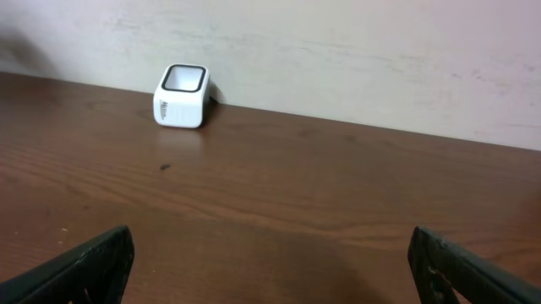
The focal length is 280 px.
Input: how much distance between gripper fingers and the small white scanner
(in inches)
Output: 17.3 inches
